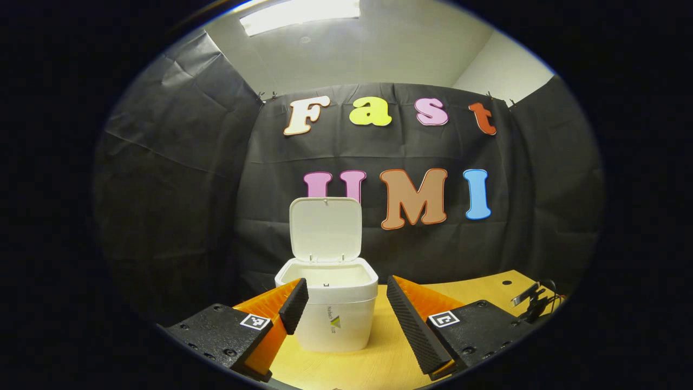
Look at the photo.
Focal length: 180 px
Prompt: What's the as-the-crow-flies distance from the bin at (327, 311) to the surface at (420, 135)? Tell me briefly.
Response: Roughly 891 mm in a straight line.

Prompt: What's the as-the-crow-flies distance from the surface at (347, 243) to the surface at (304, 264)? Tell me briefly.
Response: Roughly 133 mm in a straight line.

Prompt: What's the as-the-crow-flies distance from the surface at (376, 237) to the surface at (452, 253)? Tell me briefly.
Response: Roughly 422 mm in a straight line.

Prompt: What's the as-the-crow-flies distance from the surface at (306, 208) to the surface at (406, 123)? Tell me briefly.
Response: Roughly 724 mm in a straight line.

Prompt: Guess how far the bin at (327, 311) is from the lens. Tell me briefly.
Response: It's about 265 mm away.

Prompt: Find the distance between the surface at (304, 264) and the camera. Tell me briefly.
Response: 416 mm or so.

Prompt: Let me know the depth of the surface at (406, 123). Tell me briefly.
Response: The surface at (406, 123) sits about 789 mm away.

